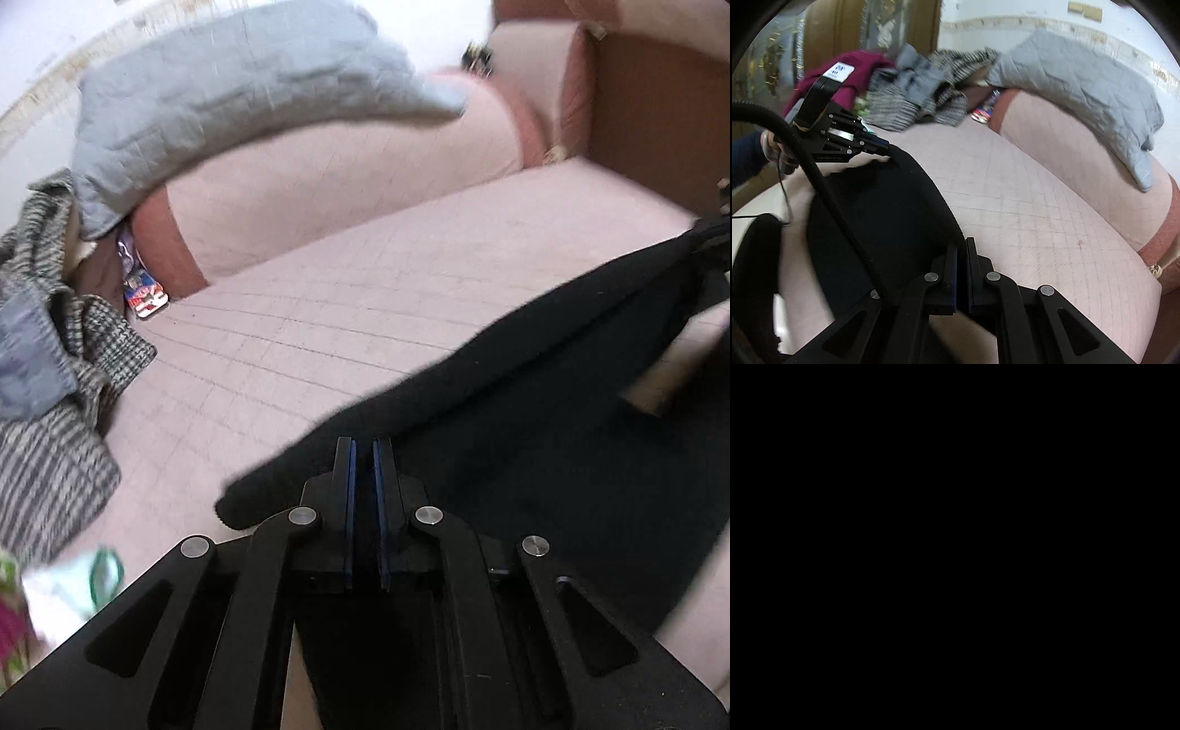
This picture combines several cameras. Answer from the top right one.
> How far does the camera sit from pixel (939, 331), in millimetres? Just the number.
171
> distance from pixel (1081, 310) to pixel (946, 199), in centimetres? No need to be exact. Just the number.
33
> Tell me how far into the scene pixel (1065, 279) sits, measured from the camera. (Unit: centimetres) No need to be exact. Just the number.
23
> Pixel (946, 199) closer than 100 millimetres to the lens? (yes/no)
No.
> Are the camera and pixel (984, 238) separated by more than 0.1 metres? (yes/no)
Yes.
